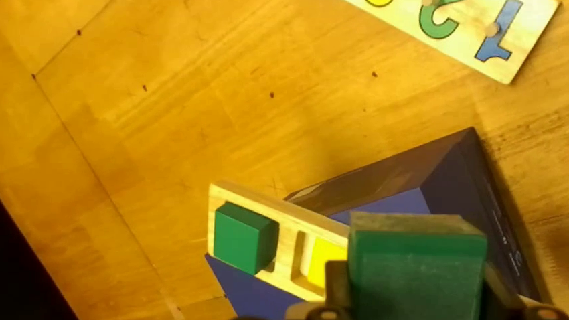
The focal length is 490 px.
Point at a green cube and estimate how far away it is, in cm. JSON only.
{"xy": [246, 229], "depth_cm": 27.8}
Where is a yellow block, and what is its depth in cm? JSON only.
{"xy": [322, 246], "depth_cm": 27.6}
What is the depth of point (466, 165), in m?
0.311
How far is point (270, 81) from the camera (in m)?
0.401
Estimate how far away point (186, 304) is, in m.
0.584
